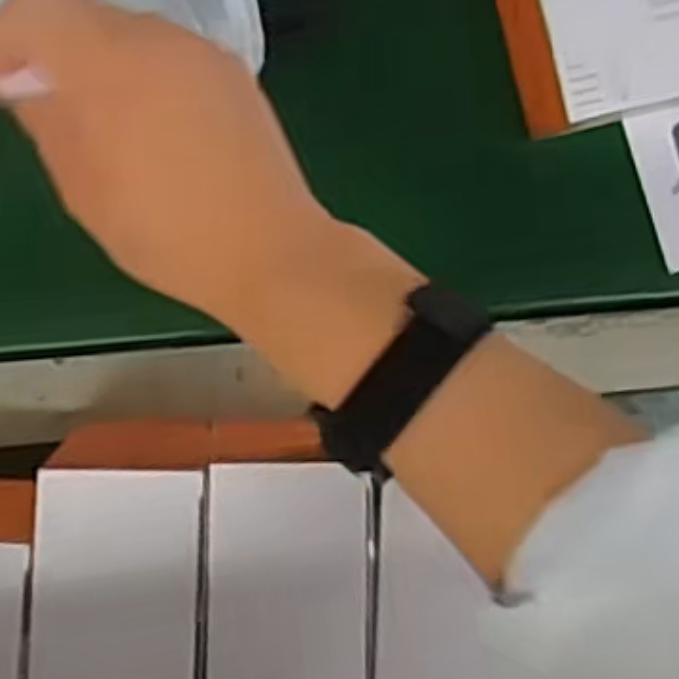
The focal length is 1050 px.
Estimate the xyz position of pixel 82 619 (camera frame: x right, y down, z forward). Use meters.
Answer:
(-0.097, 0.104, 0.412)

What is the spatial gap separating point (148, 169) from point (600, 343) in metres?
0.287

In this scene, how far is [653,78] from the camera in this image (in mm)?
480

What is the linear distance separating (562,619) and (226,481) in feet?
0.525

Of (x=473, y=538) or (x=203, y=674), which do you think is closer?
(x=473, y=538)

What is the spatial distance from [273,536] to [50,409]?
0.497ft

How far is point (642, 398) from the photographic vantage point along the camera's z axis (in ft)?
1.814

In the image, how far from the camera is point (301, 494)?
1.378 feet

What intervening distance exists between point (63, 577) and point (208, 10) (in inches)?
9.07

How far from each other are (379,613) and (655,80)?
267mm

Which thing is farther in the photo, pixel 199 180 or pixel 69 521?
pixel 69 521

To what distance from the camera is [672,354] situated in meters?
0.548

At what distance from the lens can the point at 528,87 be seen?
0.508 meters

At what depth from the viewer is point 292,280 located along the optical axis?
1.128 ft

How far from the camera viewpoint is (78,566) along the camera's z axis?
0.410m

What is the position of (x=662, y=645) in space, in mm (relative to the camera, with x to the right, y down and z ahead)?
(85, 80, 289)

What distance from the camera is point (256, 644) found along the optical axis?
42.1cm

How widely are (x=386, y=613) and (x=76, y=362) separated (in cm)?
19.5

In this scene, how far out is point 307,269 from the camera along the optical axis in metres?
0.343

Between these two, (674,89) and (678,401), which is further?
(678,401)

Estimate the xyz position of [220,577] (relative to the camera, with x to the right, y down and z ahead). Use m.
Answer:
(-0.046, 0.090, 0.417)

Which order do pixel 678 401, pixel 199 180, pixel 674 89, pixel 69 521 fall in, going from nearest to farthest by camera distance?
1. pixel 199 180
2. pixel 69 521
3. pixel 674 89
4. pixel 678 401

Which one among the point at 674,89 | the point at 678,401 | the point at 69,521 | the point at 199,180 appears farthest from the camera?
the point at 678,401
